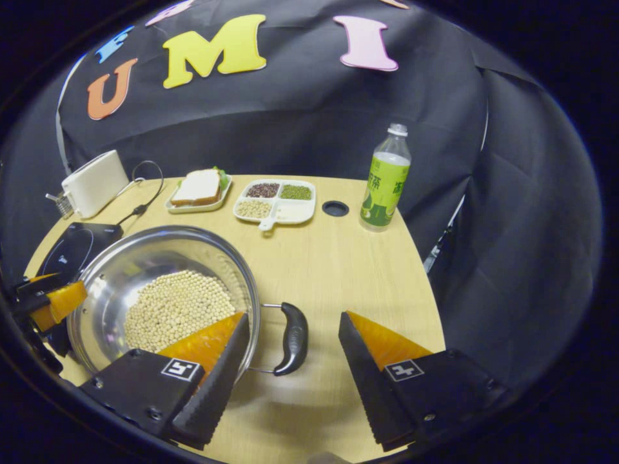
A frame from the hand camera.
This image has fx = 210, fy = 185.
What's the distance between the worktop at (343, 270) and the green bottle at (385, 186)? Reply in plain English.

Around 16.6 cm, point to point.

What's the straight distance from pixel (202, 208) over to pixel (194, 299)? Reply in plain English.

Somewhere around 24.3 cm.

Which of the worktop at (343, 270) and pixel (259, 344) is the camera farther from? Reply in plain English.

The worktop at (343, 270).

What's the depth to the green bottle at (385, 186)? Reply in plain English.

It's roughly 31.3 cm from the lens.

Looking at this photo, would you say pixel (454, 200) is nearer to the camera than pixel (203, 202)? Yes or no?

no

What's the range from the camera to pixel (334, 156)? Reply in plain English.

62.9 cm, roughly.

